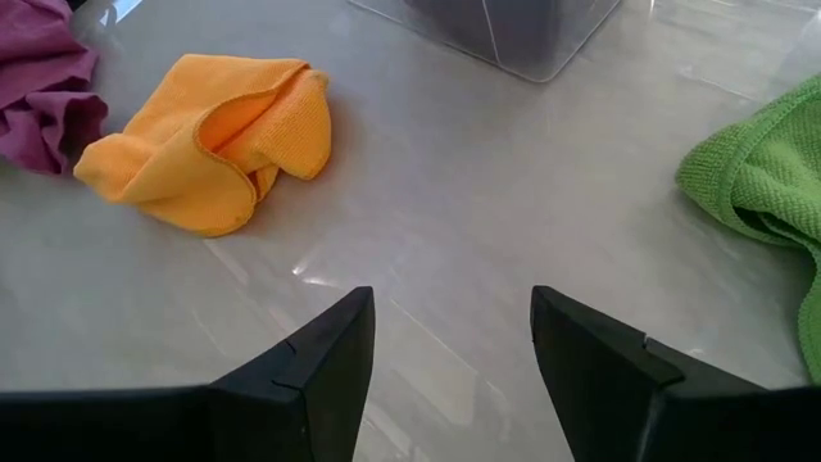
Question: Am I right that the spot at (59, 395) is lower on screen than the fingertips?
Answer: Yes.

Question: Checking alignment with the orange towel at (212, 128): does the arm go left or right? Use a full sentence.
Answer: Relative to my fingers, the orange towel at (212, 128) is on my left.

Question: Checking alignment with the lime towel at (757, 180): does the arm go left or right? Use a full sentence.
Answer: Relative to my fingers, the lime towel at (757, 180) is on my right.

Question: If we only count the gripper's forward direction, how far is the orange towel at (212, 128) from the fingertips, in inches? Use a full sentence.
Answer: Depth-wise, along the approach, the orange towel at (212, 128) lies in front of the fingers by 6.4 inches.

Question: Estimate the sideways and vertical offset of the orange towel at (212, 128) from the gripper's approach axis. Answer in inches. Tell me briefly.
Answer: You'd move 5.4 inches to the left and 1.0 inches up.

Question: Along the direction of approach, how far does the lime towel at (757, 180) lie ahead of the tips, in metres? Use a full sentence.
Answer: Depth-wise, along the approach, the lime towel at (757, 180) lies in front of the fingers by 0.084 metres.

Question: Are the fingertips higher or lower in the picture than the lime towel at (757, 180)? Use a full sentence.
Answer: In the picture, the fingertips appear lower than the lime towel at (757, 180).

